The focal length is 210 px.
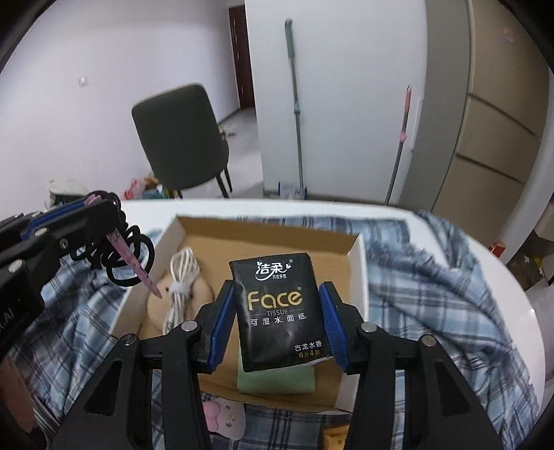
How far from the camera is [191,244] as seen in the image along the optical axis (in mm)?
284

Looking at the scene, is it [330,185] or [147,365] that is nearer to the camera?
[147,365]

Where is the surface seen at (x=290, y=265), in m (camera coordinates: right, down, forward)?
(0.008, 0.020, 0.120)

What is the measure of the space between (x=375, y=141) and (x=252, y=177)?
3.710 feet

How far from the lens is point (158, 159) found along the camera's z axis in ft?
2.916

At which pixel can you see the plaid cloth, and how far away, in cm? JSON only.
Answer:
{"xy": [433, 277], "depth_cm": 19.3}

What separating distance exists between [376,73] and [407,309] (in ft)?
3.752

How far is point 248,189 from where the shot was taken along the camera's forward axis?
173.1 centimetres

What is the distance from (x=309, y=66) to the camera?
0.861m

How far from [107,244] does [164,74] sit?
2.536 meters

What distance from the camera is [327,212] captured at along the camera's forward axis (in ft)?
1.068

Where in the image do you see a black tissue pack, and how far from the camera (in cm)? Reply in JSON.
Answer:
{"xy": [277, 312], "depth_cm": 10.5}

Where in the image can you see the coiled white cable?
(184, 277)

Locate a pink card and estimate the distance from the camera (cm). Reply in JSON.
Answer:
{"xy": [133, 263], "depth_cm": 11.6}

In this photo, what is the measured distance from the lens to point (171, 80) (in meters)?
1.742

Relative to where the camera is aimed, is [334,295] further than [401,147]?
No

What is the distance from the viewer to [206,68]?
2.269 metres

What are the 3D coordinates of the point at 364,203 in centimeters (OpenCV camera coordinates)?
(62.0, -19.6, 140.0)

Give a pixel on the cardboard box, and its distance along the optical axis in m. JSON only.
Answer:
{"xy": [360, 263], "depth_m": 0.204}

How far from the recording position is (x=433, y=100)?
2.168 ft

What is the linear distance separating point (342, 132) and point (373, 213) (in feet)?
3.176

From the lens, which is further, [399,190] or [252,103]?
[252,103]
